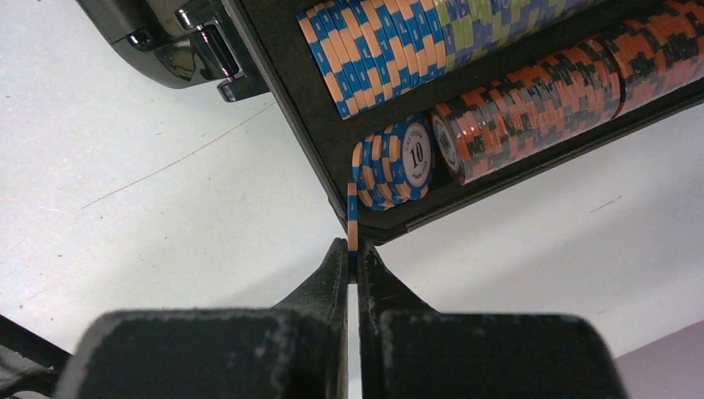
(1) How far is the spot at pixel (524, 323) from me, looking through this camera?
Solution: Roughly 33 millimeters
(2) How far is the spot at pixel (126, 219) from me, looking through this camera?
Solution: Roughly 201 millimeters
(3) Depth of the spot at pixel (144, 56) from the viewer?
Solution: Roughly 141 millimeters
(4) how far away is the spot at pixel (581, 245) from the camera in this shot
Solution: Roughly 289 millimeters
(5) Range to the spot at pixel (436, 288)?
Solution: Roughly 282 millimeters
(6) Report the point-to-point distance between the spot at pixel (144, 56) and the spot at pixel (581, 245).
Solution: Roughly 320 millimeters
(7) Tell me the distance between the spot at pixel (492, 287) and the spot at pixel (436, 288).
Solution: Roughly 51 millimeters
